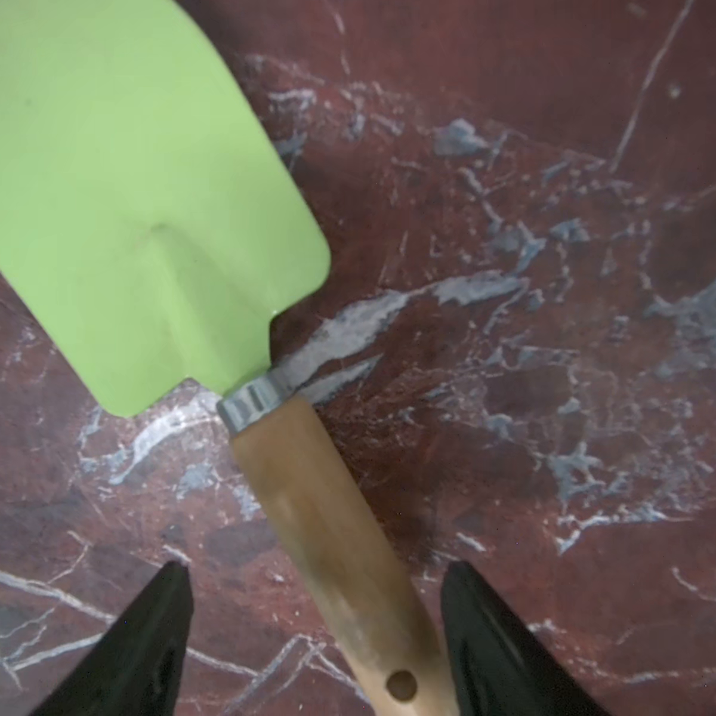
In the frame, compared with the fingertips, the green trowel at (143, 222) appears higher.
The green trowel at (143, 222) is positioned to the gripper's left.
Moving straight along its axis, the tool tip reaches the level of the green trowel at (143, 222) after 4 cm.
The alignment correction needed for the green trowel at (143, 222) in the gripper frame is 4 cm to the left and 7 cm up.
